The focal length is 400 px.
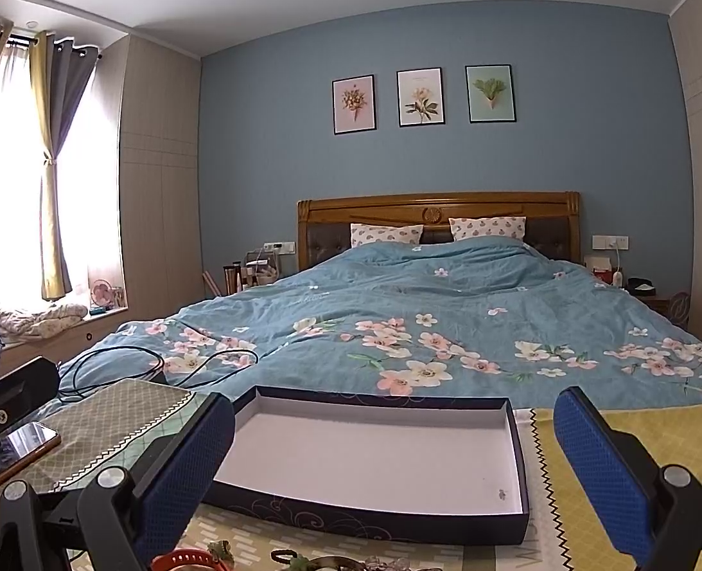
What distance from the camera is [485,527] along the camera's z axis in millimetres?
219

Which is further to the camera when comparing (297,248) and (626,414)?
(297,248)

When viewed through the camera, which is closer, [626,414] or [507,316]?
[626,414]

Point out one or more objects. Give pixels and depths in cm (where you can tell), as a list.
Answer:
- phone (21, 445)
- bed (422, 317): 106.6 cm
- open dark blue box (365, 513): 24.1 cm

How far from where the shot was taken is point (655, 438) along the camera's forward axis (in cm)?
29.0

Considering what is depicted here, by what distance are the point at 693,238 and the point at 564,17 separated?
5.661 ft

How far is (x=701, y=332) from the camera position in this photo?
174.3cm

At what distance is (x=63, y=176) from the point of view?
6.766 feet

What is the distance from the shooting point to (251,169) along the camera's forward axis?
9.231ft

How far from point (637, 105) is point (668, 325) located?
186.5 cm

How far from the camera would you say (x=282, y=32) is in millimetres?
2568

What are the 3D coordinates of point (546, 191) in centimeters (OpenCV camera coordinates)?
(118.9, -58.5, 216.6)

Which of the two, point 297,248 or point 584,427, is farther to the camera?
point 297,248

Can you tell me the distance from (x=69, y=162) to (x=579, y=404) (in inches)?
116.76

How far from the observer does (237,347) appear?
3.482ft

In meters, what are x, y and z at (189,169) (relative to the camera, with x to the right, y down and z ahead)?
(-1.303, -0.913, 2.876)

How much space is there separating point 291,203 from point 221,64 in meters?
1.414

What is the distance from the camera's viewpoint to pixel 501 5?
2027 millimetres
